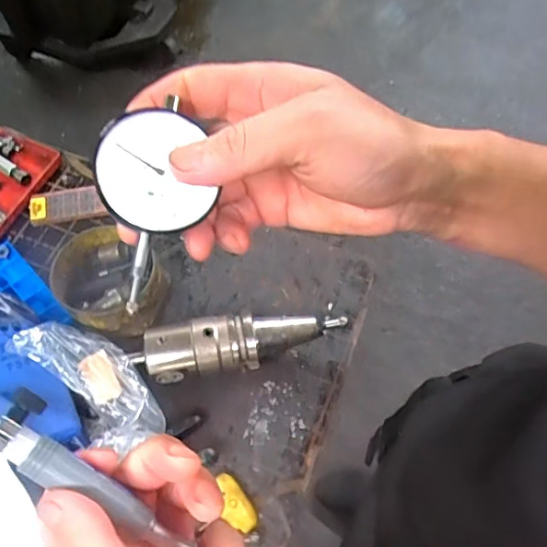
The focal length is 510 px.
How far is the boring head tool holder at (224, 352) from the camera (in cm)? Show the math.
Opposite edges: (126, 358), (348, 321)
Real span ≈ 24.1 cm
Span in pixels = √((348 − 126)² + (358 − 321)²) = 225 px
Depth = focal length × real span / span in pixels = 510 × 24.1 / 225 = 54.6 cm
